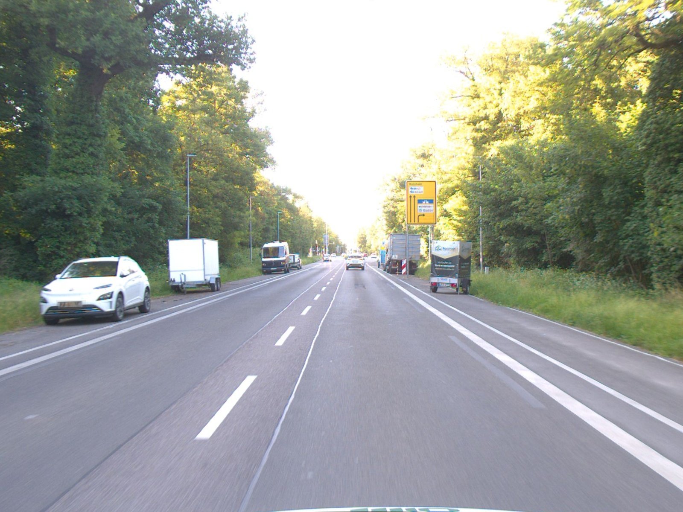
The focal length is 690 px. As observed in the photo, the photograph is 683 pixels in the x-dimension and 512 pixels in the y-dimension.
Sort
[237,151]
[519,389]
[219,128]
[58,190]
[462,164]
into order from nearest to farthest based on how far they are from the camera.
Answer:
[519,389] < [58,190] < [462,164] < [237,151] < [219,128]

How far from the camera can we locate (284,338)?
12.9 m

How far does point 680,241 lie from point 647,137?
4844 mm

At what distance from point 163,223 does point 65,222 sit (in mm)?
17325

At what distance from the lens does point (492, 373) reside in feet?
30.4

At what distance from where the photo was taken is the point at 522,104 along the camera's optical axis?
5091cm

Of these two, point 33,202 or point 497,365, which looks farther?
point 33,202

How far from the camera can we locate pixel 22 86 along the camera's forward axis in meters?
32.7

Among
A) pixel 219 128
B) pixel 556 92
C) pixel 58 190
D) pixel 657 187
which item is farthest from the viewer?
pixel 219 128

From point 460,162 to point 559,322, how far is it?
5326cm

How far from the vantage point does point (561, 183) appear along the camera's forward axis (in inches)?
1084

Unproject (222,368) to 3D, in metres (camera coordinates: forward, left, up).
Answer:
(9.69, 1.66, -1.49)

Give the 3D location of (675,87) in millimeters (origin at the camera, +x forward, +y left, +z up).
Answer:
(21175, -10452, 5046)

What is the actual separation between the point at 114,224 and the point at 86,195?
895 centimetres

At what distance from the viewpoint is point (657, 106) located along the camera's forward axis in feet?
74.8

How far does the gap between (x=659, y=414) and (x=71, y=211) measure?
26809mm

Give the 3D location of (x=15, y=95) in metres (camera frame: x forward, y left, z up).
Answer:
(33.94, 15.76, 7.41)

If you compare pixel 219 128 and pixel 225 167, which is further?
pixel 219 128

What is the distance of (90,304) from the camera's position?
54.5ft

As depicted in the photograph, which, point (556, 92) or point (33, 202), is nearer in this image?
point (556, 92)

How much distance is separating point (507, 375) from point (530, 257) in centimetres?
3367

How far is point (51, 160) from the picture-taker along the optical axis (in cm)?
3377

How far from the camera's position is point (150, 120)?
53.7 meters
